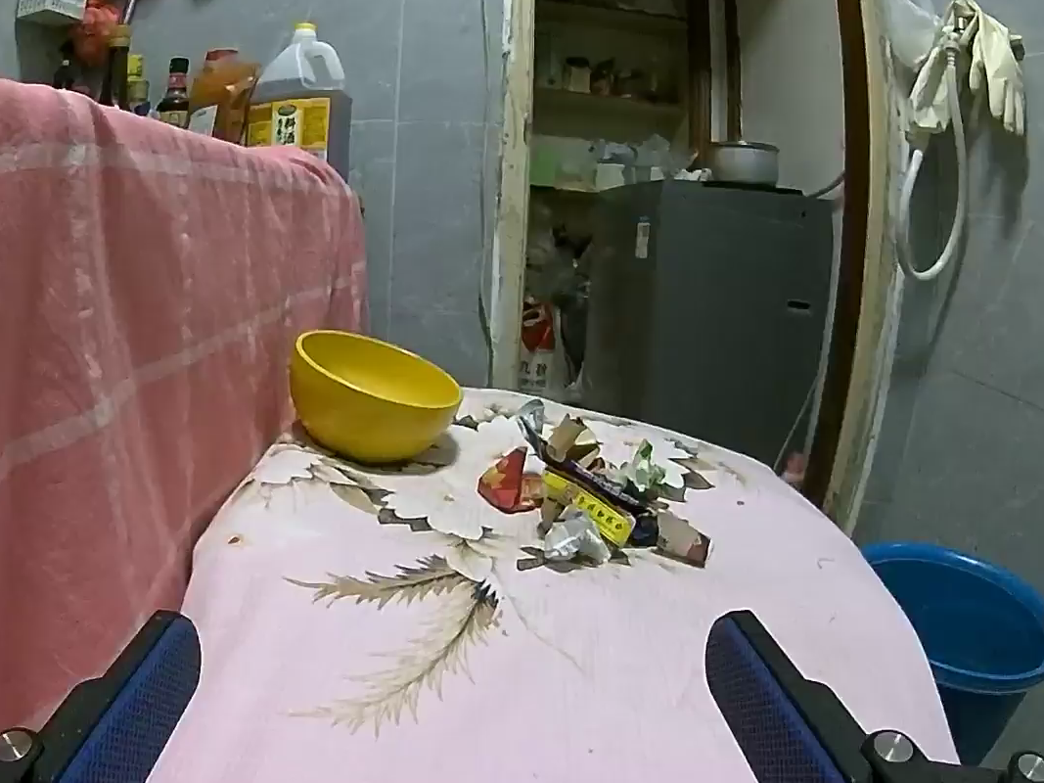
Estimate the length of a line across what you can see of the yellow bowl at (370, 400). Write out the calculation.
Real size ≈ 12.1 cm
Edges: (289, 368), (443, 430)
Size in pixels = √((443 - 289)² + (430 - 368)²) = 166 px
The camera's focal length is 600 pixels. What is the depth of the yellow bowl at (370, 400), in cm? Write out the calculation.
Distance from the camera = focal length · real size / size in pixels = 600 · 12.1 / 166 = 43.7 cm
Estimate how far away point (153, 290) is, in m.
0.261
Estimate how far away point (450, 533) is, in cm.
36.2
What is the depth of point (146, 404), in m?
0.272
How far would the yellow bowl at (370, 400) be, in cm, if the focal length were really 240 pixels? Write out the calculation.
Distance from the camera = focal length · real size / size in pixels = 240 · 12.1 / 166 = 17.5 cm
